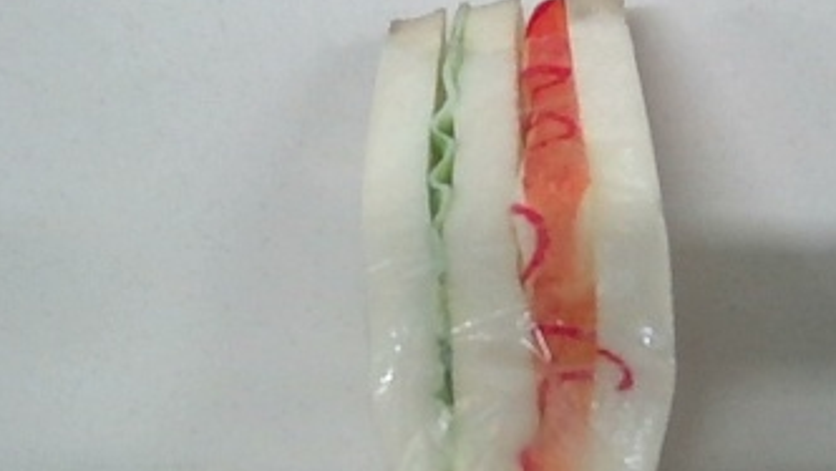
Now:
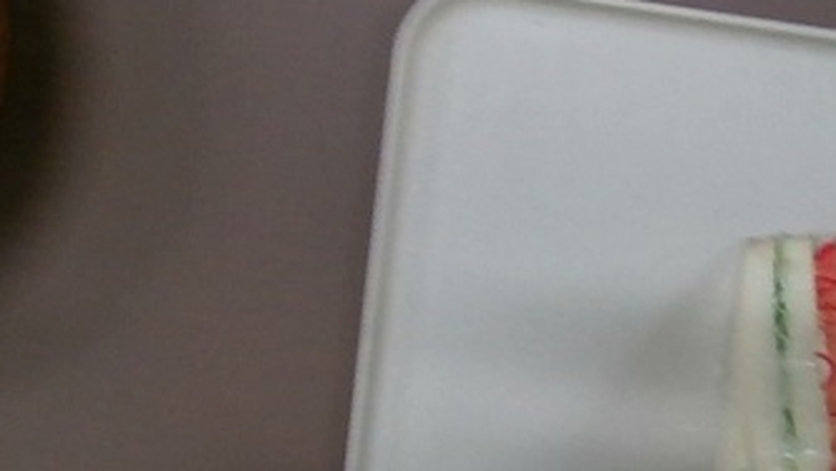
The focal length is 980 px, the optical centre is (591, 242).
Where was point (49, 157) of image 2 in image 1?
out of view
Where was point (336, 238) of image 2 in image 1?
out of view
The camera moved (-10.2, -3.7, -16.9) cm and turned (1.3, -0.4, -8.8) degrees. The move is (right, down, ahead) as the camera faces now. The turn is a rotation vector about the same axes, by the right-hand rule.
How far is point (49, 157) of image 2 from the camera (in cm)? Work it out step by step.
Same point in image 1: out of view, so can't triangulate
Depth ≈ 41.4 cm
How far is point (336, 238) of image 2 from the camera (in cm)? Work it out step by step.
Same point in image 1: out of view, so can't triangulate
Depth ≈ 40.9 cm
